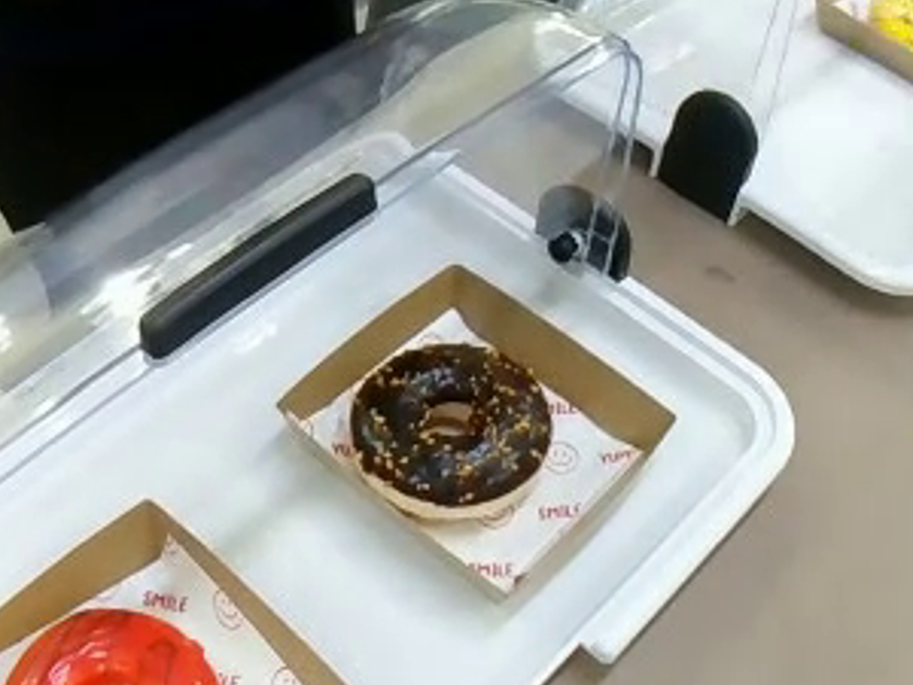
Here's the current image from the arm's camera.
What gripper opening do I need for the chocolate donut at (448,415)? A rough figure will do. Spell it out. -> Nine centimetres.
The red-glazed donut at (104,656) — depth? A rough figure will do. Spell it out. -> Forty-two centimetres.
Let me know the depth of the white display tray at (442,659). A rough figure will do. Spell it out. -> Forty-seven centimetres.
